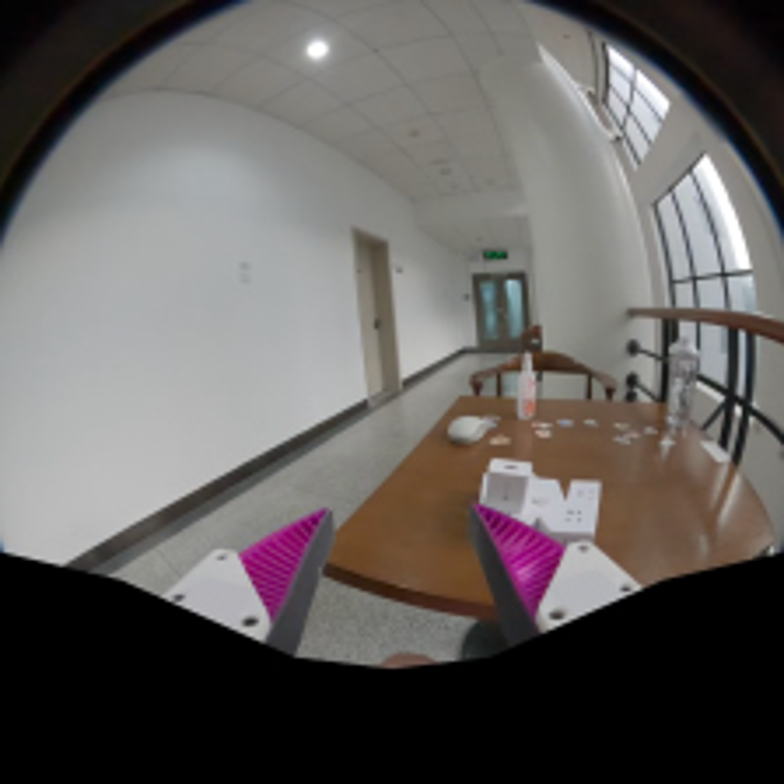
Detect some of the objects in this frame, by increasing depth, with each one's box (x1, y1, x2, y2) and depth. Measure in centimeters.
- white power socket: [539, 480, 602, 542], 26.6 cm
- white computer mouse: [448, 416, 486, 444], 57.6 cm
- clear plastic bottle: [518, 354, 536, 420], 64.5 cm
- wooden chair: [469, 350, 616, 399], 125.9 cm
- brown door: [354, 231, 402, 406], 403.2 cm
- glass double door: [472, 273, 528, 354], 690.7 cm

